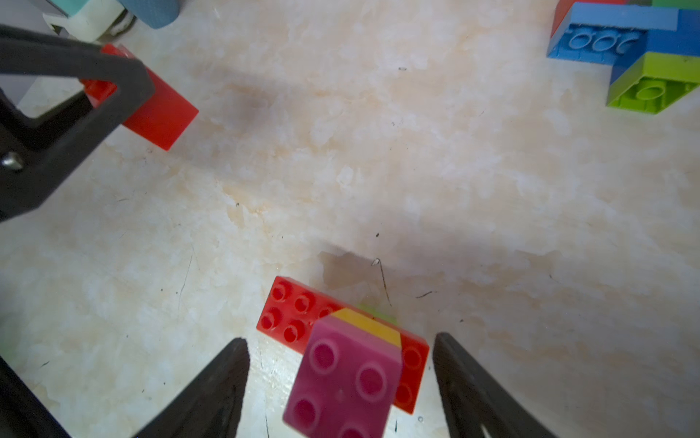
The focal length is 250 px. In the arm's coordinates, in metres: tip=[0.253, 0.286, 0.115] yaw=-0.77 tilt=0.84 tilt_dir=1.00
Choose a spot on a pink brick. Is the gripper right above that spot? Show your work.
Pink brick: at (345, 383)
Where the gripper would land: (342, 350)
Offset right in the image ≈ 0.003 m
Offset up in the image ≈ -0.006 m
Image right, in the arm's axes = (cos(yaw), sin(yaw)) = (cos(-0.77), sin(-0.77)) = (0.718, -0.696)
Image up, in the arm's axes = (-sin(yaw), cos(yaw)) = (0.696, 0.718)
Move = offset right × image right + offset up × image up = 0.003 × (0.718, -0.696) + (-0.006) × (0.696, 0.718) = (-0.002, -0.006) m
Target = tip + move = (0.253, 0.286) + (-0.002, -0.006) = (0.251, 0.280) m
Distance to move = √((-0.002)² + (-0.006)²) = 0.006 m
Lined up (within 0.02 m)? 0.006 < 0.02, so yes
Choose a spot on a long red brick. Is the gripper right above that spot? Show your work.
Long red brick: at (299, 315)
Where the gripper would land: (342, 350)
Offset right in the image ≈ -0.036 m
Offset up in the image ≈ 0.011 m
Image right, in the arm's axes = (cos(yaw), sin(yaw)) = (cos(-0.77), sin(-0.77)) = (0.718, -0.696)
Image up, in the arm's axes = (-sin(yaw), cos(yaw)) = (0.696, 0.718)
Move = offset right × image right + offset up × image up = -0.036 × (0.718, -0.696) + 0.011 × (0.696, 0.718) = (-0.018, 0.033) m
Target = tip + move = (0.253, 0.286) + (-0.018, 0.033) = (0.235, 0.319) m
Distance to move = √((-0.018)² + 0.033²) = 0.038 m
Lined up (within 0.02 m)? 0.038 ≥ 0.02, so no
